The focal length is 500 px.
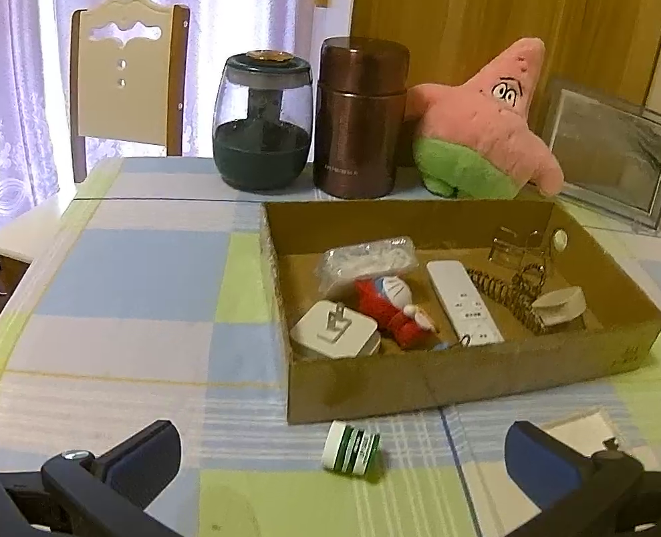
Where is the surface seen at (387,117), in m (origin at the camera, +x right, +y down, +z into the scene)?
(0.067, -0.181, 0.577)

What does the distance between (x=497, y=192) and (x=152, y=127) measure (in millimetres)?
925

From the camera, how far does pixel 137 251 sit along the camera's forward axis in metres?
0.487

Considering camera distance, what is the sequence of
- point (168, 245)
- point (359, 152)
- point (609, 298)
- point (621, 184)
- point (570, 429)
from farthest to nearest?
1. point (621, 184)
2. point (359, 152)
3. point (168, 245)
4. point (609, 298)
5. point (570, 429)

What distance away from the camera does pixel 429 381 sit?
0.334 m

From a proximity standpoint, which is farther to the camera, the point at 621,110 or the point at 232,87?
the point at 621,110

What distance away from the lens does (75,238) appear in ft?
1.626

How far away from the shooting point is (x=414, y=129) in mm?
631

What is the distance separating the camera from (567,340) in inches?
13.53

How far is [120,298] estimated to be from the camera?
1.395 feet

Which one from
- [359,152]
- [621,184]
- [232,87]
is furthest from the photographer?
[621,184]

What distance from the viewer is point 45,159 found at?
142.8 centimetres

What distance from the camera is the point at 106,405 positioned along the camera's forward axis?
32.9 centimetres

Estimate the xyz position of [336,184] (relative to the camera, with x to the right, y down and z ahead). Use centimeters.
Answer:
(0.7, -10.4, 61.7)

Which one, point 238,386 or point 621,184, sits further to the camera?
point 621,184

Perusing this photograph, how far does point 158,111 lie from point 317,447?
106.7 cm

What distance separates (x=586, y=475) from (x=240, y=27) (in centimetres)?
149.8

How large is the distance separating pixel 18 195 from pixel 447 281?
161.8 cm

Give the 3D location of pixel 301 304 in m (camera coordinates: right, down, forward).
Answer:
(-0.026, 0.032, 0.442)

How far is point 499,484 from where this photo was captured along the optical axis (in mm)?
305

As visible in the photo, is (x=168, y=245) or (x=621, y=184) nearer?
(x=168, y=245)

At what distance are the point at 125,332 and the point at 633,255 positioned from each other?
2.005 ft

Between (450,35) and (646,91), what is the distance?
1.182ft
